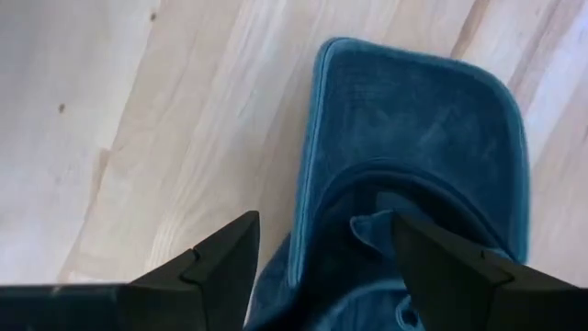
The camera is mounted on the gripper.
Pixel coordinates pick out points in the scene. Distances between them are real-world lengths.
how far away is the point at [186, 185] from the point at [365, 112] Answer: That's roughly 13.0 cm.
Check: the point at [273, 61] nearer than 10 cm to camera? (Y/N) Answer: N.
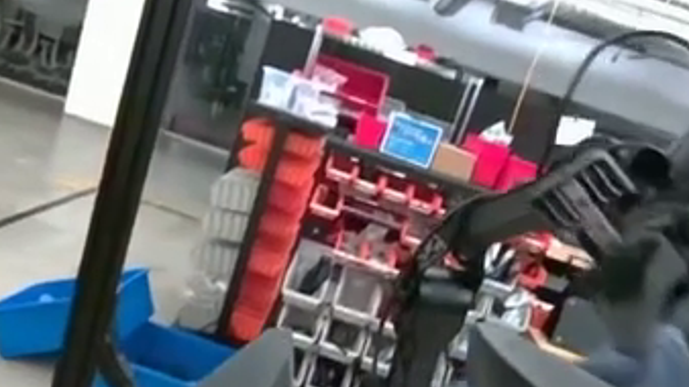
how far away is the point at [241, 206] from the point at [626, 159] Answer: That's roughly 264.4 cm.
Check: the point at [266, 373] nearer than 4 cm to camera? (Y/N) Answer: N.
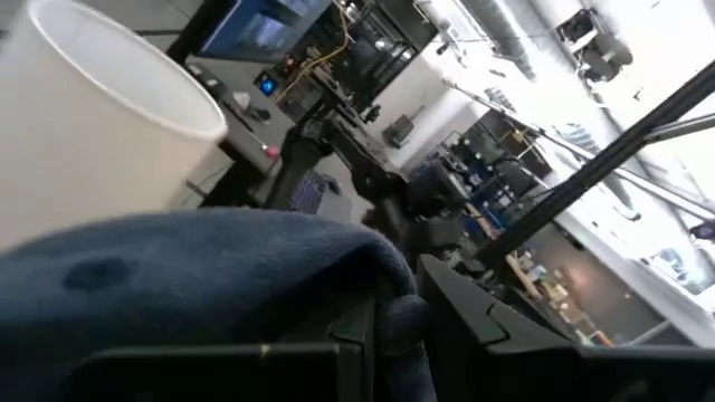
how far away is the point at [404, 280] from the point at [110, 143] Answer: That's roughly 27.0 cm.
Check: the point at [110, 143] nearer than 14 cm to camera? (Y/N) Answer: N.
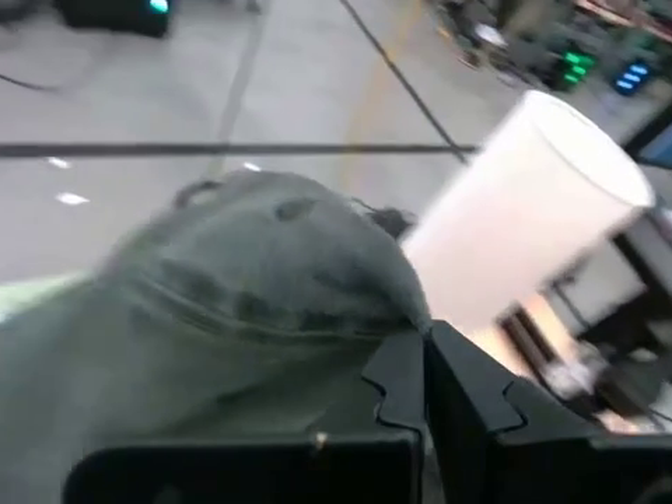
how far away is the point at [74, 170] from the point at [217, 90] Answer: That's roughly 86.8 cm.
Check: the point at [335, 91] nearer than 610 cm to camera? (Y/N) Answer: Y.
